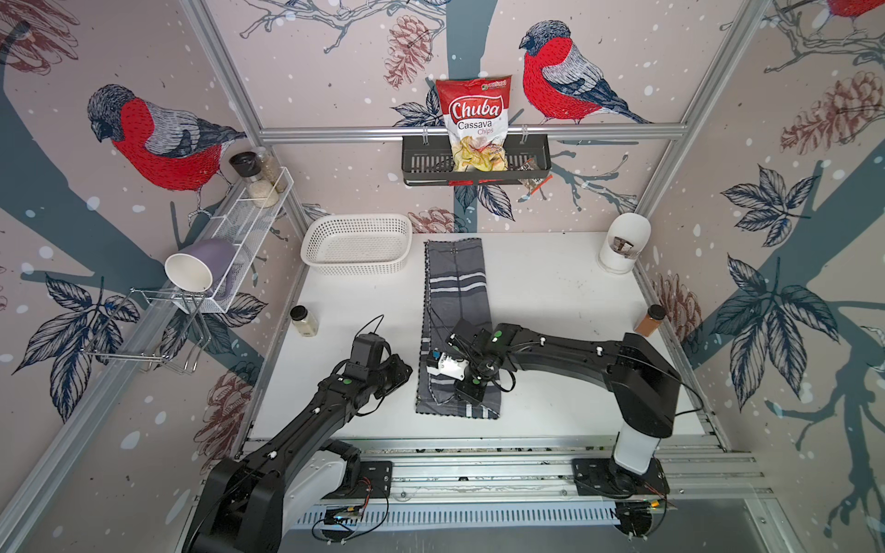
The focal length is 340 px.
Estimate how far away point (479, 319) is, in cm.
99.8
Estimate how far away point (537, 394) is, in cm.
87.1
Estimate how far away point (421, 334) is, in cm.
98.4
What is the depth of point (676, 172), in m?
1.022
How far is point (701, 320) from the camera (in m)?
0.927
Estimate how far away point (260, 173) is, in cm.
82.7
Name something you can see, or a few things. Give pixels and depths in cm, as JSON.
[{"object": "purple white cup", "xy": [200, 267], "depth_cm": 61.9}, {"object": "white plastic mesh basket", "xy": [355, 244], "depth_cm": 122.6}, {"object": "chrome wire cup holder", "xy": [167, 330], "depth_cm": 67.6}, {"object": "orange spice jar", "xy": [653, 320], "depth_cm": 91.7}, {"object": "small white spice jar", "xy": [304, 321], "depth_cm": 93.1}, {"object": "black lid spice jar", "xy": [247, 164], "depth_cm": 79.1}]
